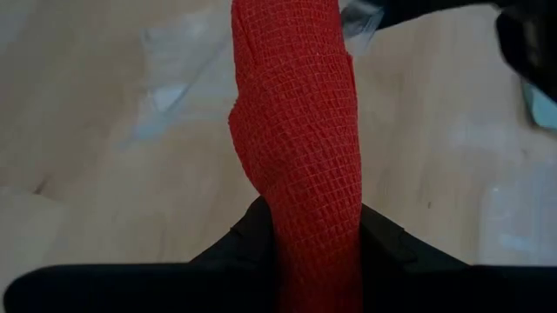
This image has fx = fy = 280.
Q1. Report the depth value at the spot at 502,203. I need it in centimetres. Digits only.
A1. 29.2

Q2. Tell me the distance from the viewpoint to the rolled bandage at 299,130. I need it in centimetres. Digits only.
A2. 8.0

Q3. Which is farther from the spot the photo was taken from, the spot at 244,139 or the spot at 157,26?
A3. spot at 157,26

Q4. Tell me if the spot at 163,99 is farther away than the spot at 519,226.
A4. No.

